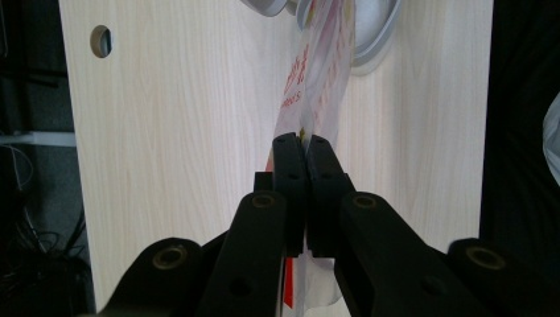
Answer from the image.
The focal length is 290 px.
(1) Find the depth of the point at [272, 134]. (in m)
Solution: 0.370
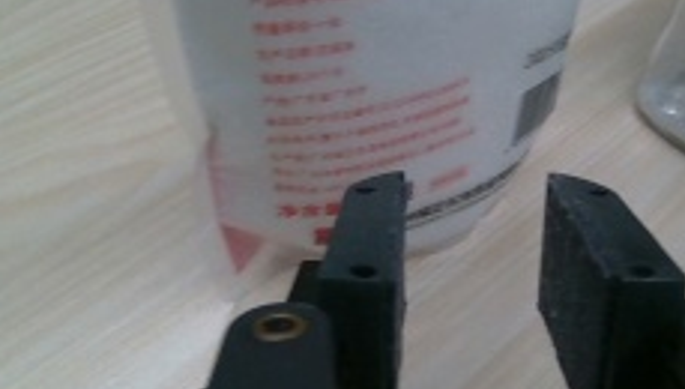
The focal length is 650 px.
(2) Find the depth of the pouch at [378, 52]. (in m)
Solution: 0.142
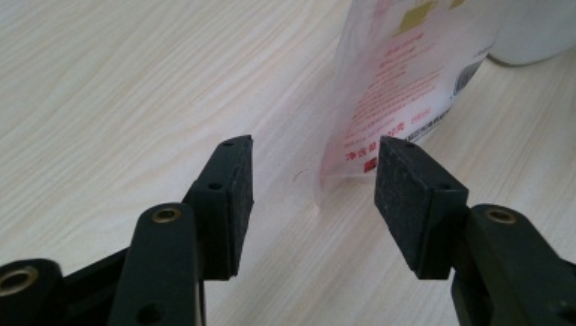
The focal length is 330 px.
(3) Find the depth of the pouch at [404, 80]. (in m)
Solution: 0.137
